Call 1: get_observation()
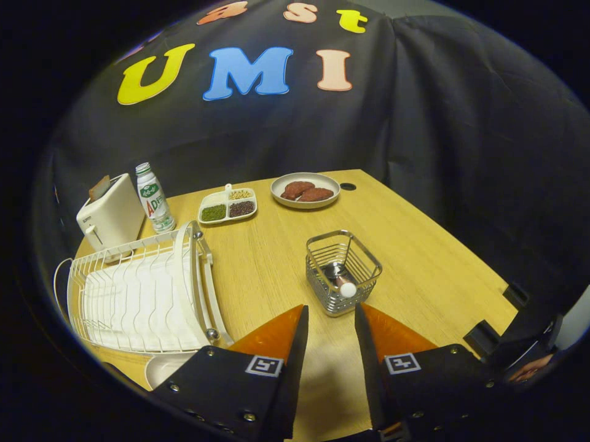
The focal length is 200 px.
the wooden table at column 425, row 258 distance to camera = 0.334m
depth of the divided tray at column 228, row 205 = 0.512m
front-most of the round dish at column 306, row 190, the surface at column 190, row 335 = the surface at column 190, row 335
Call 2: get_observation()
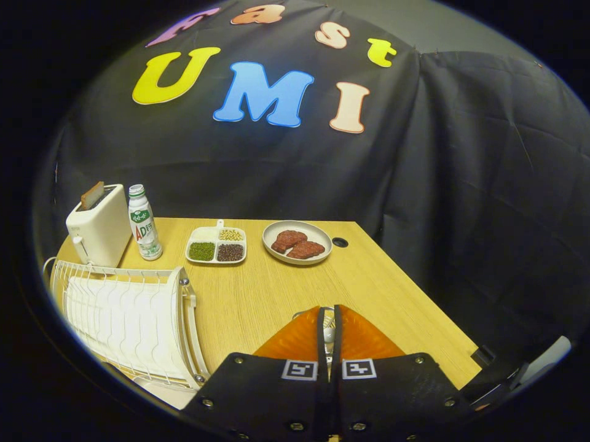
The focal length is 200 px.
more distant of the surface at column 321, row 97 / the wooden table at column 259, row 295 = the surface at column 321, row 97
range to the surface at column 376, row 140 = 0.840m
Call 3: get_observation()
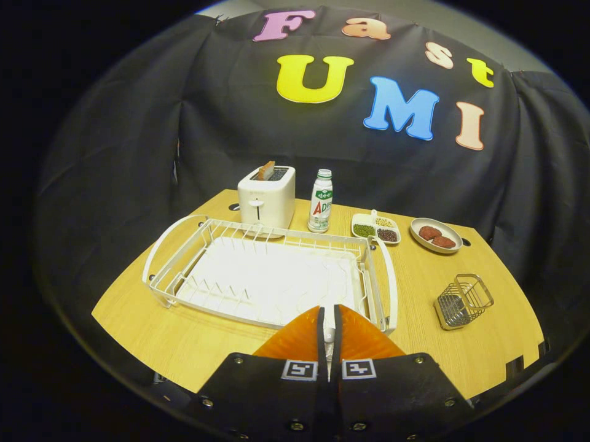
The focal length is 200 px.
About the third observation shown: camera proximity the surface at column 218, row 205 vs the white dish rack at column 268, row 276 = the white dish rack at column 268, row 276
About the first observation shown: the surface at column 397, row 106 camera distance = 0.761m
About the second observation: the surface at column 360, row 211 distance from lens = 0.971m
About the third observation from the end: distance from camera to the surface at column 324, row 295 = 0.252m
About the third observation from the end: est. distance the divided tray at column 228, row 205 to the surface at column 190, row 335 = 0.375m
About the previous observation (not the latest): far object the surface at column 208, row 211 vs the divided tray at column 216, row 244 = the surface at column 208, row 211
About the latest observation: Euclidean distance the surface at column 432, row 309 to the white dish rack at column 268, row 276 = 0.357m
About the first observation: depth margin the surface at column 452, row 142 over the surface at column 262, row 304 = 0.315m
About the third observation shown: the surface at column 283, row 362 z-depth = 0.065m
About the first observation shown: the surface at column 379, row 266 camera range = 0.220m
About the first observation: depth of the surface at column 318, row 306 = 0.274m
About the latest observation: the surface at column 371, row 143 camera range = 0.744m
